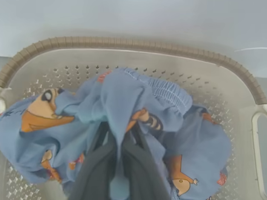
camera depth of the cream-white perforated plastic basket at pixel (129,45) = 221 mm
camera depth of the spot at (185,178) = 227 mm
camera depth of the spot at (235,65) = 239 mm
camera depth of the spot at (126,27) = 210 mm
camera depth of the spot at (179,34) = 228 mm
